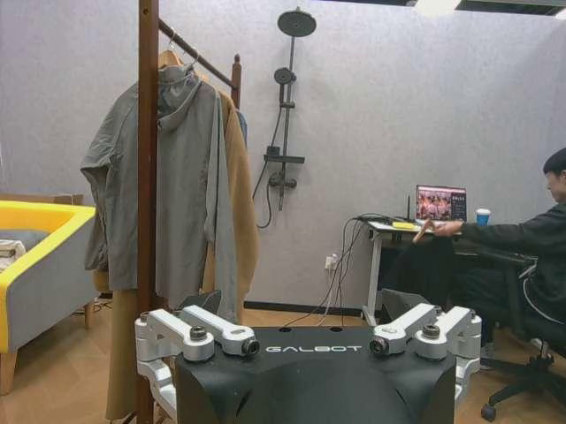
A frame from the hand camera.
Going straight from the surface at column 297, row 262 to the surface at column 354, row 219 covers 0.55 m.
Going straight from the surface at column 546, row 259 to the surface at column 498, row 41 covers 1.62 m.
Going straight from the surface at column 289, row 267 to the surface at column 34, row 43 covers 2.35 m.
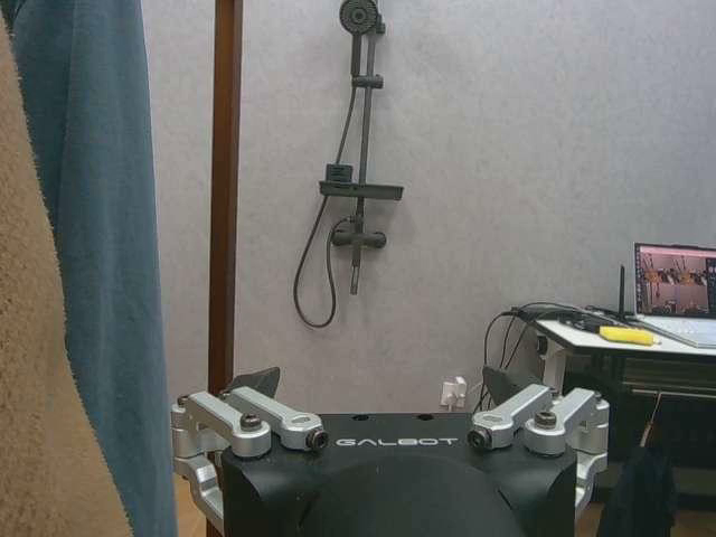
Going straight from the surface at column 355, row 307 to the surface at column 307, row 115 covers 0.70 m.
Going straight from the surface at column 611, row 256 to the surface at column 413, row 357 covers 0.80 m.
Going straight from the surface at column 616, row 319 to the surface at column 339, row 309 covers 0.90 m.
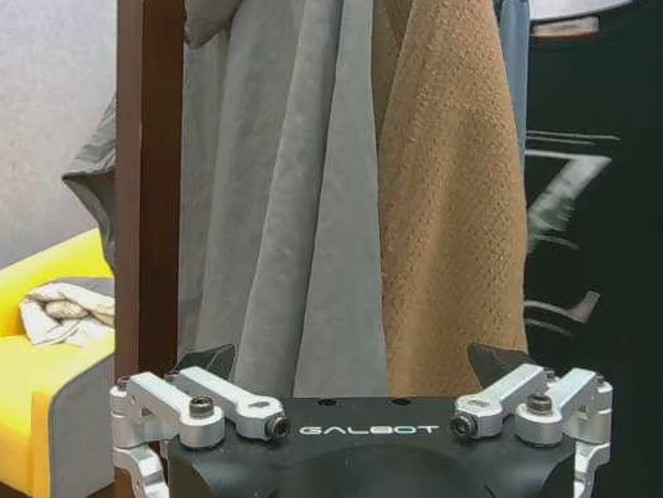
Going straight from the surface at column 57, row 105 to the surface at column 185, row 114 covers 1.95 m.
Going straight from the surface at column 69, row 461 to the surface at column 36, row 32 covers 1.64 m.
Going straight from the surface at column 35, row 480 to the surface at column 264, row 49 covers 1.20 m.
